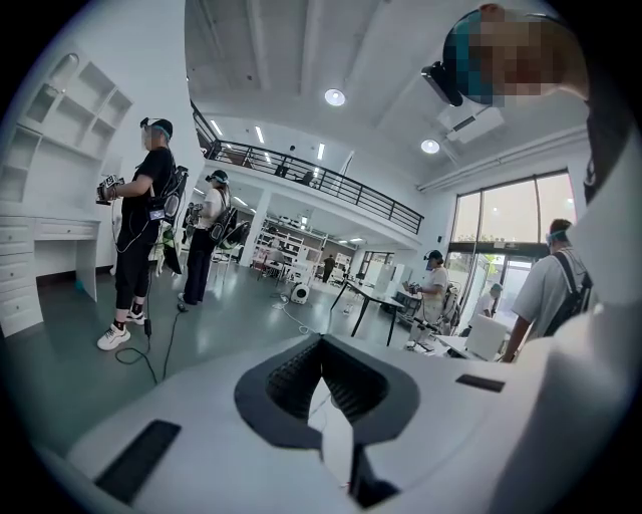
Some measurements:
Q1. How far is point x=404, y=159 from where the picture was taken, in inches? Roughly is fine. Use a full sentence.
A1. Point x=404, y=159 is at a depth of 182 inches.

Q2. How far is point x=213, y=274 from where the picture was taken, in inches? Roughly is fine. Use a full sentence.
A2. Point x=213, y=274 is at a depth of 114 inches.

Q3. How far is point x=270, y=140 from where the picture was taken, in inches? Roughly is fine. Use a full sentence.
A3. Point x=270, y=140 is at a depth of 237 inches.

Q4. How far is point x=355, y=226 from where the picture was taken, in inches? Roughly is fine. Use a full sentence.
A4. Point x=355, y=226 is at a depth of 203 inches.

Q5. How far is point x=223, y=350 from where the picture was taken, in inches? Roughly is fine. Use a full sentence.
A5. Point x=223, y=350 is at a depth of 45 inches.

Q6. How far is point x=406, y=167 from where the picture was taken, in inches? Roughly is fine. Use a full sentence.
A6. Point x=406, y=167 is at a depth of 188 inches.

